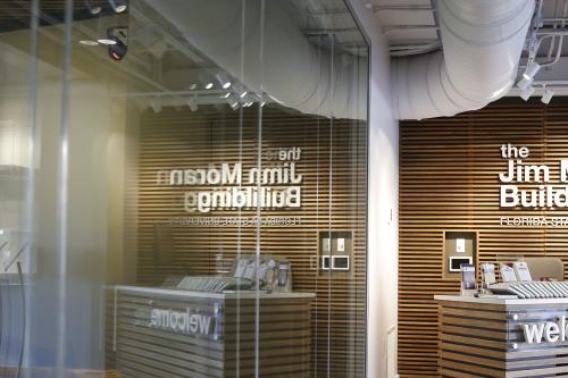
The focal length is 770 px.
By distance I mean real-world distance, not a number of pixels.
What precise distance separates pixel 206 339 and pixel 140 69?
3.50ft

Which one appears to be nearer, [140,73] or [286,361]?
[140,73]

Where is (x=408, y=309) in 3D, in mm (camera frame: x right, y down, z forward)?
(1590, 1539, 9616)

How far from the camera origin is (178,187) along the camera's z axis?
102 inches

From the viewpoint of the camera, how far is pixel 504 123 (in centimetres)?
959

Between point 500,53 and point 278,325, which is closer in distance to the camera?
point 278,325

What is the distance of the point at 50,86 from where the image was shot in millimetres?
1821

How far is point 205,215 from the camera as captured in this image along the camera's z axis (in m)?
2.85

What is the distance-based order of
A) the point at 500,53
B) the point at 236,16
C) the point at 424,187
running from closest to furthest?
the point at 236,16 < the point at 500,53 < the point at 424,187

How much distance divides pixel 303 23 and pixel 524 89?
4286mm

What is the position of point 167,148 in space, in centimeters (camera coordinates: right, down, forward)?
(-37, -13, 249)

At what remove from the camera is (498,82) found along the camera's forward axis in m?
6.66

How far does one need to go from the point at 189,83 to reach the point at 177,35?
7.0 inches

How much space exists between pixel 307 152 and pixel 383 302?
384 centimetres

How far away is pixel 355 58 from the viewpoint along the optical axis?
6.29 meters

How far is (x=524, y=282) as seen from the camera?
6.96 meters

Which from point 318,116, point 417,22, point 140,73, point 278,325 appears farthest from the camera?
point 417,22

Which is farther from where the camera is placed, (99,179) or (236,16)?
(236,16)

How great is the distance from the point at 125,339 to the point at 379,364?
18.8 ft

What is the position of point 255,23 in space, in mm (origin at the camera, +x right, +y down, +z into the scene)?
(-125, -743, 3522)

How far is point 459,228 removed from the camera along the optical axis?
957 centimetres

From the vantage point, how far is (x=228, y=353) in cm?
310

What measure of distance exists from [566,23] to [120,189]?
789 cm
